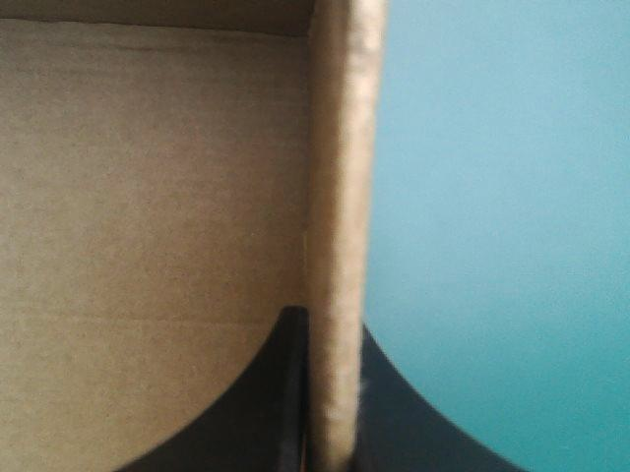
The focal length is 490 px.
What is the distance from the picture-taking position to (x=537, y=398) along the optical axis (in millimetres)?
230

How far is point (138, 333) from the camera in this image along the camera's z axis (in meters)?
0.152

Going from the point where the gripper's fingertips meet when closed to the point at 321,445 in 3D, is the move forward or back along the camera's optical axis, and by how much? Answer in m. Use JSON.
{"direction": "back", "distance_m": 0.054}

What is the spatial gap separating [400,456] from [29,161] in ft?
0.432

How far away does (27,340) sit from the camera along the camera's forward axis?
15.4cm

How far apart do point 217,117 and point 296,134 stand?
0.077ft

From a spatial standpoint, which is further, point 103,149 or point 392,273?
point 392,273

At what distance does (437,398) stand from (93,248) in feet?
0.531

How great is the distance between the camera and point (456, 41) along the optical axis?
0.707 feet

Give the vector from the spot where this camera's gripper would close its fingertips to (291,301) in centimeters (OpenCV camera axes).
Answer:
(-0.8, -0.5, 2.9)

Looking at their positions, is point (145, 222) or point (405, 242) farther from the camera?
point (405, 242)

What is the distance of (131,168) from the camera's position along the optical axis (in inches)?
5.63

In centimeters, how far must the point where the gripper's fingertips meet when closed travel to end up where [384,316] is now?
10.1

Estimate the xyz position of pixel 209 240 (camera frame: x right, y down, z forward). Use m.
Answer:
(-0.032, 0.008, 0.146)

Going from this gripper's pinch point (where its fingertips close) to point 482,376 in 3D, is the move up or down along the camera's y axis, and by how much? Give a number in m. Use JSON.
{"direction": "down", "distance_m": 0.043}

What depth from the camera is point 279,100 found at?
14.0 centimetres

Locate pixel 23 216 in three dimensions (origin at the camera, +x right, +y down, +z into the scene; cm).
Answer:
(-8.6, 0.1, 14.6)

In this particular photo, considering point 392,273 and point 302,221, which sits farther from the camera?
point 392,273

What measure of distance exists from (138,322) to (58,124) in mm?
63

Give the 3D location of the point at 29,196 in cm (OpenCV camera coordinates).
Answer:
(-8.4, -0.5, 14.4)

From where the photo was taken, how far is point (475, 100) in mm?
218

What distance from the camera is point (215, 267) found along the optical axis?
0.148 m

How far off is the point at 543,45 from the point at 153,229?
187mm

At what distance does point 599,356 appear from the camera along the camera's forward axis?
23.3 centimetres

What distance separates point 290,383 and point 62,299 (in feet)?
0.323
